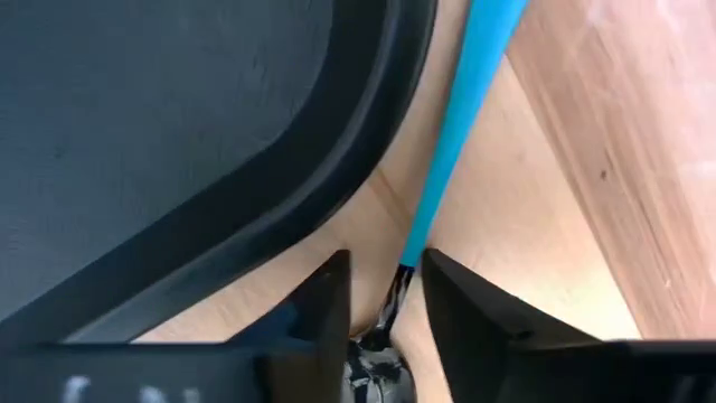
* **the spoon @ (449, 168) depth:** 90 mm.
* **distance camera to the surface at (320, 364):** 62 mm.
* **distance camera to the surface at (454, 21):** 81 mm.
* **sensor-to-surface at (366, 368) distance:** 106 mm.
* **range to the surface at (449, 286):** 85 mm.
